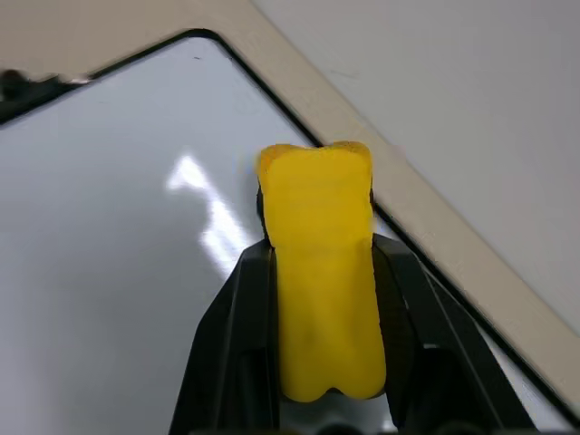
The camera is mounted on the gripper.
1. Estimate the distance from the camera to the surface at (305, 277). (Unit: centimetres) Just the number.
8.5
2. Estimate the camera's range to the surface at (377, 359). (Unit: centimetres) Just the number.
7.9
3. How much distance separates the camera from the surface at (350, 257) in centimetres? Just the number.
8.7
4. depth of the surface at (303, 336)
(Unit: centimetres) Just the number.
8.0
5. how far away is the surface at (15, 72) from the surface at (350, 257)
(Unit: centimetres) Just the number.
13.5
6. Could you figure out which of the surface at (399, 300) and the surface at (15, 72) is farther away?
surface at (15, 72)
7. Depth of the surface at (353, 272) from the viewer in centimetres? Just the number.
8.6
